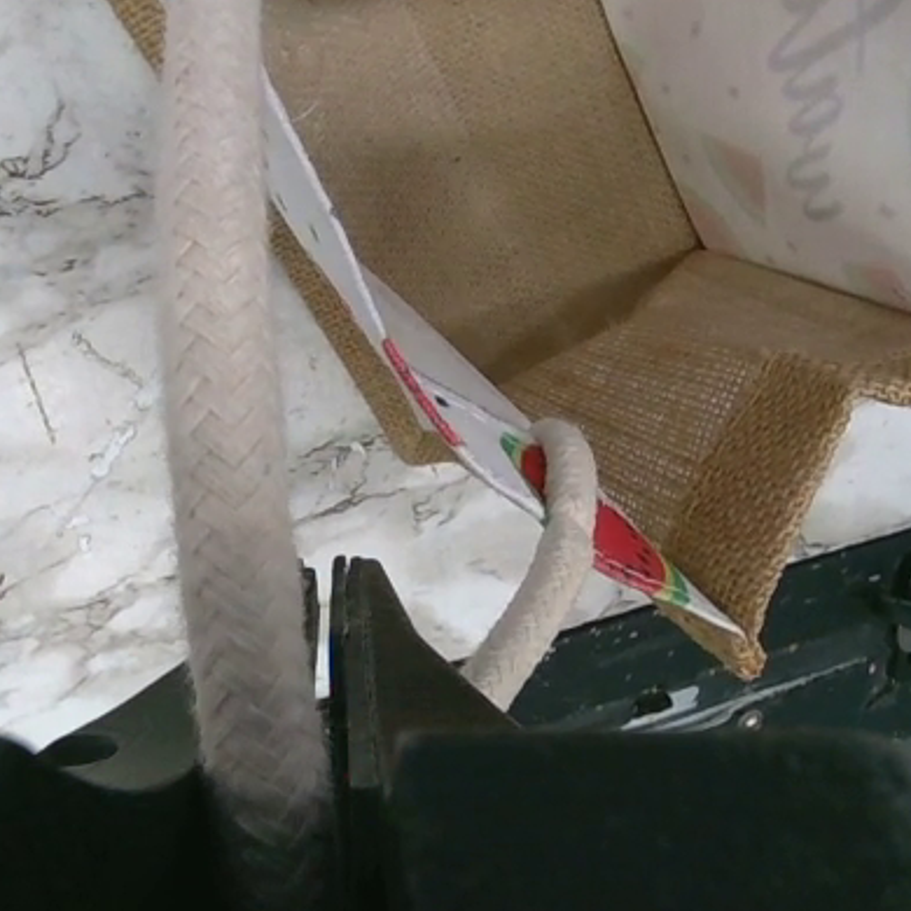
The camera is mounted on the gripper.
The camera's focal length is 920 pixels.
The horizontal offset in the image from the tool tip to the bag at (540, 281) is 65 mm right.
